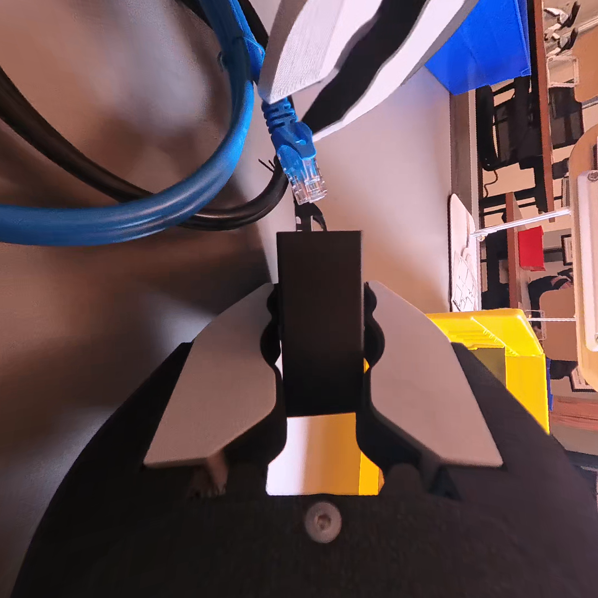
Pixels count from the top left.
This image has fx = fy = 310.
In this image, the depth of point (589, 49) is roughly 148 cm.
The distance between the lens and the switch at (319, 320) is 9 cm.
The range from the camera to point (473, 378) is 8 cm.
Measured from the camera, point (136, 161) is 12 cm away.
